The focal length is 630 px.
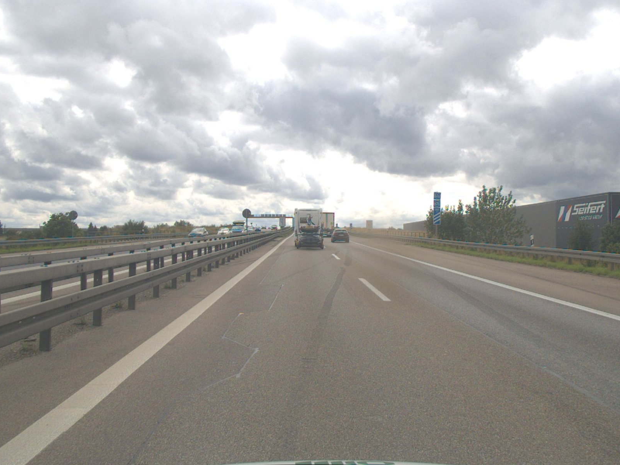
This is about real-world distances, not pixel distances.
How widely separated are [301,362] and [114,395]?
86.5 inches

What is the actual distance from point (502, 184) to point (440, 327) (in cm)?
5527

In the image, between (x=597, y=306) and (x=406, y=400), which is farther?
(x=597, y=306)

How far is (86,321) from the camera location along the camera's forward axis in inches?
381

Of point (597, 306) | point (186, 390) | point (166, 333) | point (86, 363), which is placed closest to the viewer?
point (186, 390)

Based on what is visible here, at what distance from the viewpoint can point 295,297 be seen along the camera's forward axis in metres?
13.7

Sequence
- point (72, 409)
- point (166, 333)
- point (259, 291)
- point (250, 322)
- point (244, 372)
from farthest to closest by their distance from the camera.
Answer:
point (259, 291) > point (250, 322) > point (166, 333) > point (244, 372) > point (72, 409)

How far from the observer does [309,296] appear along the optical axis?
13955 millimetres

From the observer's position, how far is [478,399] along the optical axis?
5.61m

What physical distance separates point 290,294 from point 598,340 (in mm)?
7205

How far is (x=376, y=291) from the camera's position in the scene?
1505 centimetres

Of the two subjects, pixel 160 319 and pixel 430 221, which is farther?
pixel 430 221

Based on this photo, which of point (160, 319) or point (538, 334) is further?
point (160, 319)

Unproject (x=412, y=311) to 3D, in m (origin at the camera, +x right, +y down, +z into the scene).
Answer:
(1.89, 1.39, 11.55)

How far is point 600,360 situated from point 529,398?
226 centimetres

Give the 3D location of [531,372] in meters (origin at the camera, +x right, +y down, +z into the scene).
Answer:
(2.36, 1.41, 6.65)

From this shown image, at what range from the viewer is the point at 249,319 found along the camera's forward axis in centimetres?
1045

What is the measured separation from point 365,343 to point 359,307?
11.8 feet

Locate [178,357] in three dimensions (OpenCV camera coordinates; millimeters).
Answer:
(-1539, 1393, 7314)

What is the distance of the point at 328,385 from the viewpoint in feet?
19.8

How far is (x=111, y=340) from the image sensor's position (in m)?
8.37

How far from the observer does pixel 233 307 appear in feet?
39.6

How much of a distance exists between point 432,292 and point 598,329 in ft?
18.3
